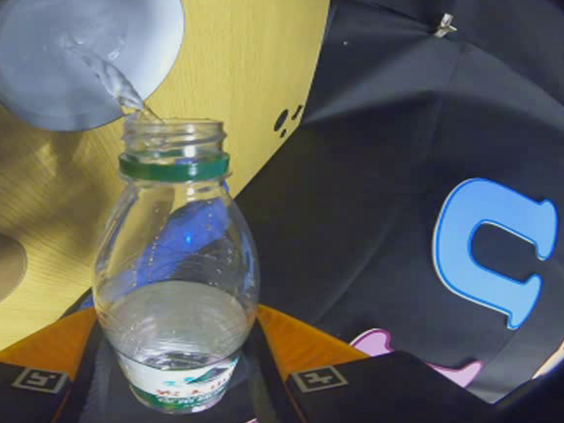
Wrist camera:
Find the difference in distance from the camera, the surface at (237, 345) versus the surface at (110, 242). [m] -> 0.021
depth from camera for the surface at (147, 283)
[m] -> 0.083
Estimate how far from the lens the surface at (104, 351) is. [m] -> 0.087
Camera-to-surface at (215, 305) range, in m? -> 0.093
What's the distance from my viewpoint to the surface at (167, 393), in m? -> 0.099
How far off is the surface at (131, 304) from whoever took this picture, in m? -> 0.083
